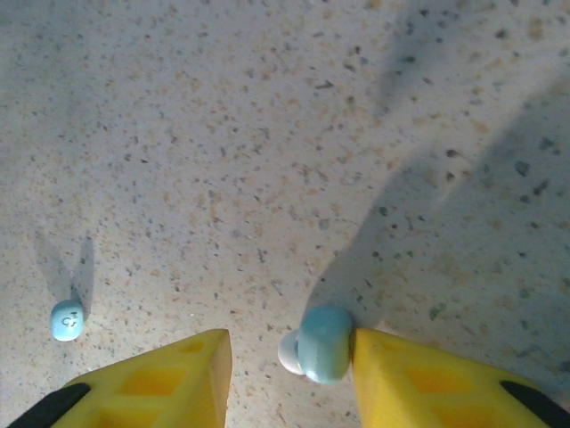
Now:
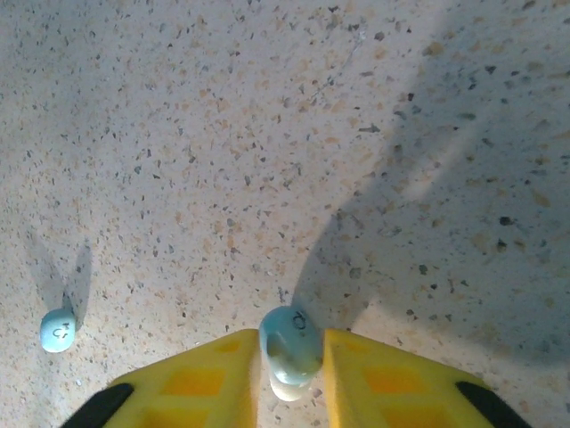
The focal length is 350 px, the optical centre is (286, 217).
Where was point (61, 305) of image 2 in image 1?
[69, 297]
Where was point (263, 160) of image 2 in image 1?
[235, 130]
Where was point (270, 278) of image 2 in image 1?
[250, 241]
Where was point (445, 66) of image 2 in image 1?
[385, 16]
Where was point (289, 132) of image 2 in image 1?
[255, 100]
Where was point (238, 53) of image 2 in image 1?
[206, 34]
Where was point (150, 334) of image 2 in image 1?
[149, 313]
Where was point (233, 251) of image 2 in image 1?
[216, 220]
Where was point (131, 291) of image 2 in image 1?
[130, 274]
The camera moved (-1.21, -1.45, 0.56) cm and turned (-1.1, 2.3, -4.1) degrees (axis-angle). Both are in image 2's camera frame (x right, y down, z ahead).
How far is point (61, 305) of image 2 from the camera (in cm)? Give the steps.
Same point in image 1: (69, 297)
Lens distortion: small
With the camera's turn undone = (69, 297) rotated by (1.1, -2.3, 4.1) degrees = (45, 275)
Parallax in y = 275 − 305 = -30 px
Pixels from centre = 275 − 217 = 58 px
Depth = (focal length × move down − pixels from centre × move ahead) ÷ parallax = (350 × (-1.45) − 58 × 0.56) ÷ (-30) = (-507.5 − 32.48) ÷ (-30) = -539.98 ÷ (-30) = 18.0 cm
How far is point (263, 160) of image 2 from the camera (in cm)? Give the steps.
Same point in image 1: (235, 130)
Lens distortion: small
With the camera's turn undone = (235, 130) rotated by (1.1, -2.3, 4.1) degrees = (227, 118)
Parallax in y = 118 − 160 = -42 px
Pixels from centre = 118 − 217 = -99 px
Depth = (focal length × move down − pixels from centre × move ahead) ÷ parallax = (350 × (-1.45) − (-99) × 0.56) ÷ (-42) = (-507.5 − (-55.44)) ÷ (-42) = -452.06 ÷ (-42) = 10.8 cm
